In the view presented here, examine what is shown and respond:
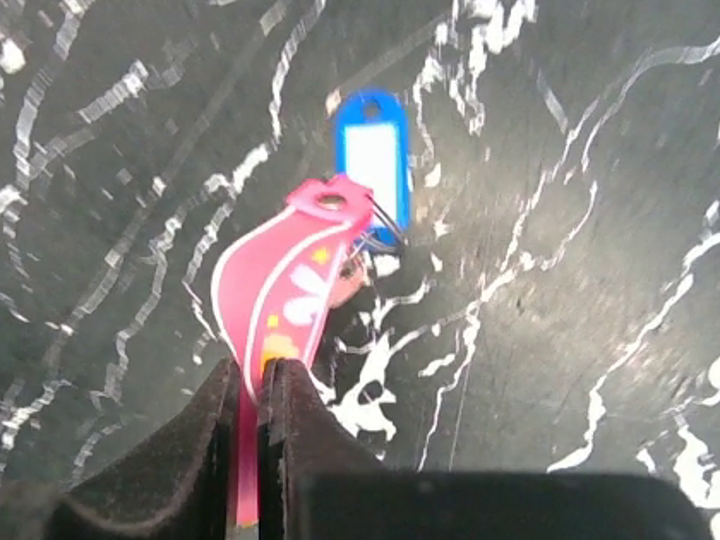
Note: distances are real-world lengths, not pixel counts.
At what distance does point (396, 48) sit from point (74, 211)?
0.389 ft

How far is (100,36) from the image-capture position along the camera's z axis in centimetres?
21.9

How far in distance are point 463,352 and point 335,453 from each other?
13.0 centimetres

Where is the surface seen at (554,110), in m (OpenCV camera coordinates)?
(0.058, -0.048, 0.211)

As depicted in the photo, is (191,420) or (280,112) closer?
(191,420)

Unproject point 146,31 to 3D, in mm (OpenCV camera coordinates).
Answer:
(-70, -78, 218)

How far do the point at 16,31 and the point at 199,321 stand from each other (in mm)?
118

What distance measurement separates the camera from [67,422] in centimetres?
22.3

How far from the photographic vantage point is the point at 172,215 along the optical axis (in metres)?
0.22

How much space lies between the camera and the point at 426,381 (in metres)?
0.21

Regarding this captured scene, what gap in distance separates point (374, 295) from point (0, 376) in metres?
0.13

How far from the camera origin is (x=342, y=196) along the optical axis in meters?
0.17

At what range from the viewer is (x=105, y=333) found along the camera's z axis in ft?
0.73

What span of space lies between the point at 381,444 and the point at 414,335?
0.04 metres

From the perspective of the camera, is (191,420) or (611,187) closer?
(191,420)

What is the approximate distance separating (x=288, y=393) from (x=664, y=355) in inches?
5.52

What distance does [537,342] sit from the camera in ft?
0.70

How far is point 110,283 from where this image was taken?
0.22m

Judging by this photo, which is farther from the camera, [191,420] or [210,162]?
[210,162]

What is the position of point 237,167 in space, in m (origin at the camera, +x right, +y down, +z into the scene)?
(-0.040, -0.033, 0.217)

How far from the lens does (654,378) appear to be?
0.21m
